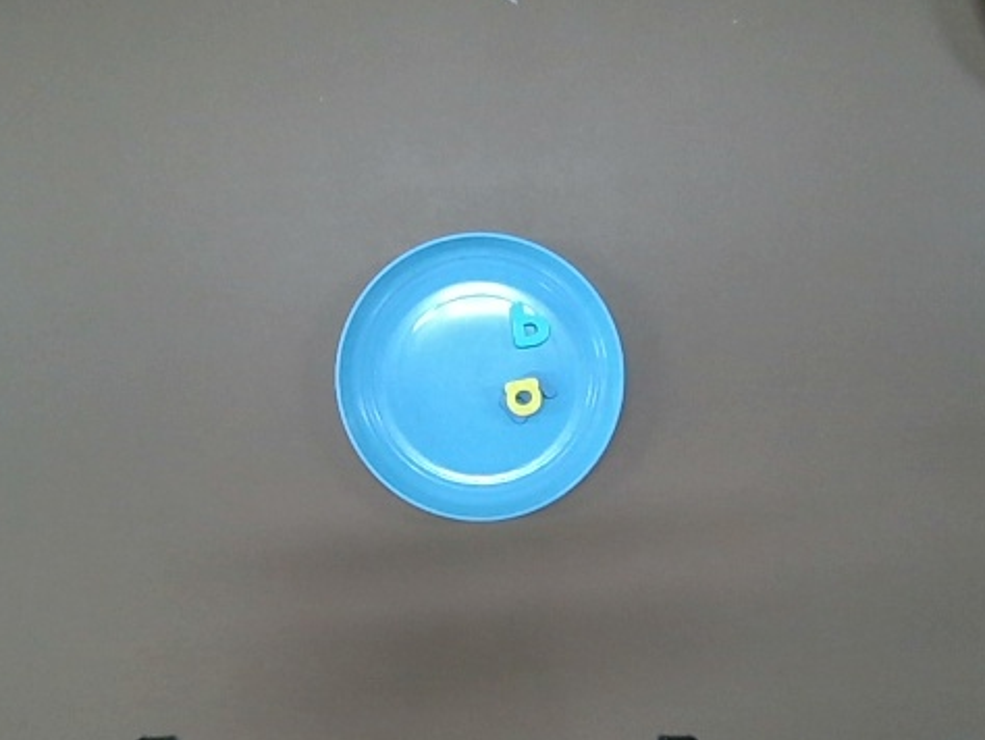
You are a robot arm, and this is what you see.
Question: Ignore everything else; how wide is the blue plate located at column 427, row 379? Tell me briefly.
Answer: Approximately 0.198 m.

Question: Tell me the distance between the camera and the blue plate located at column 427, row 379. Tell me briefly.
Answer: Approximately 0.570 m.

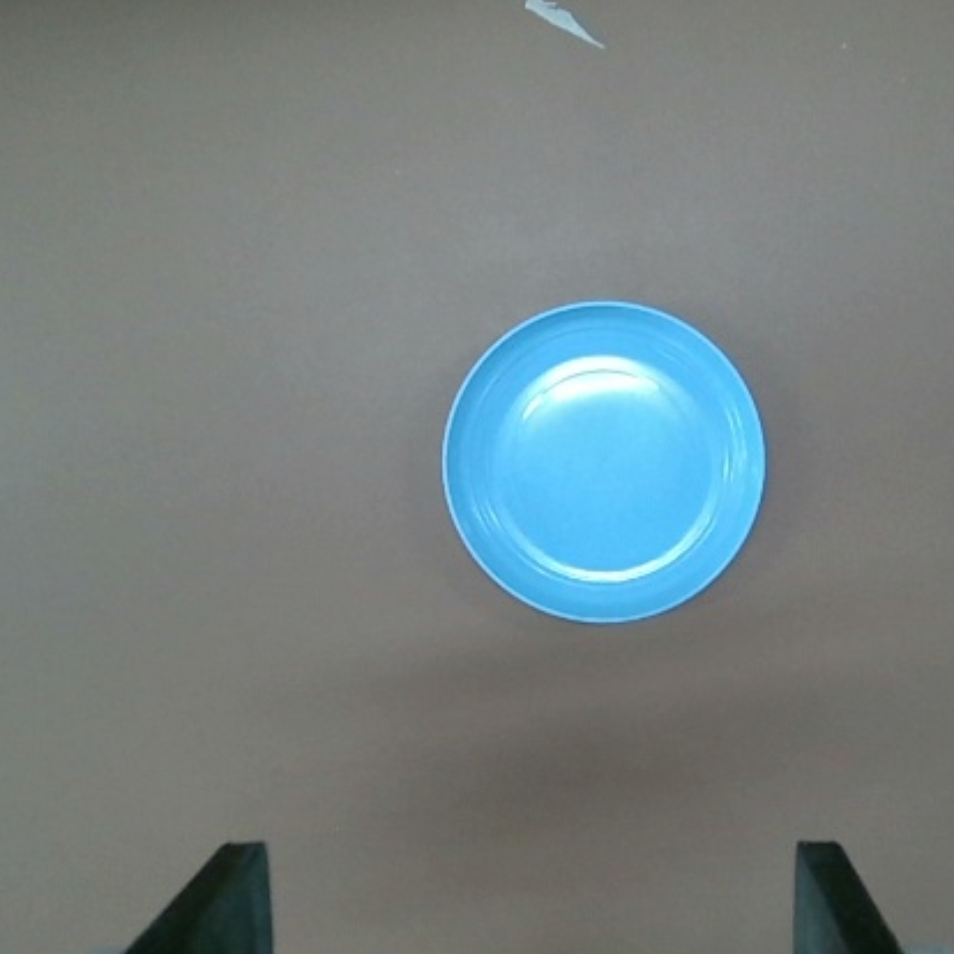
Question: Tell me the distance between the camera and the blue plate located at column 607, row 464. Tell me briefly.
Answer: Approximately 0.566 m.

